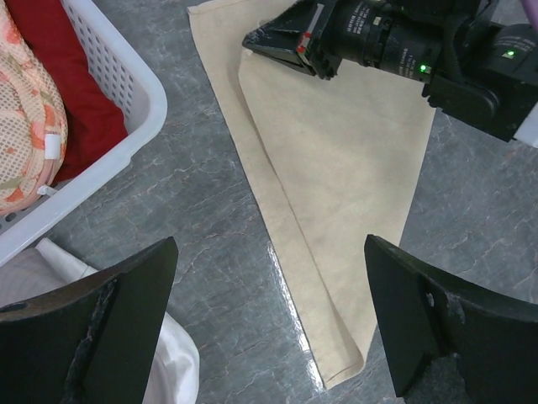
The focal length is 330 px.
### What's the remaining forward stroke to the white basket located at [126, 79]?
186 millimeters

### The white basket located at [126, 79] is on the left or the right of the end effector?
Left

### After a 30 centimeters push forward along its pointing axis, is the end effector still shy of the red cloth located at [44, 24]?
No

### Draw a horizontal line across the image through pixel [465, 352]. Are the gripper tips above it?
Yes

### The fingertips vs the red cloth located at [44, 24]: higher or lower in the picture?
Lower

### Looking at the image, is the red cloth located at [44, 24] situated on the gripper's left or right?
Left

